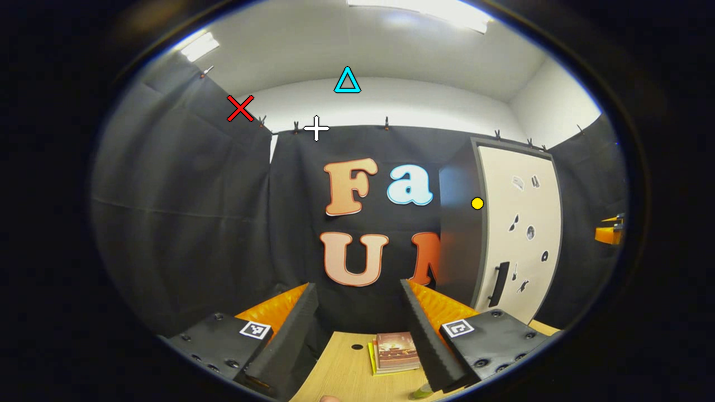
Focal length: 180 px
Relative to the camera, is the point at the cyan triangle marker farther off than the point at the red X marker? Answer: yes
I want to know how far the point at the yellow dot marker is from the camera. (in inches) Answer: 15.5 in
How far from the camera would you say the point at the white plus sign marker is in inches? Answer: 41.5 in
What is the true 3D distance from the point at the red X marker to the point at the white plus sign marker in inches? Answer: 20.9 in
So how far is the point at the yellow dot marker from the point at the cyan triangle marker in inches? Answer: 71.1 in
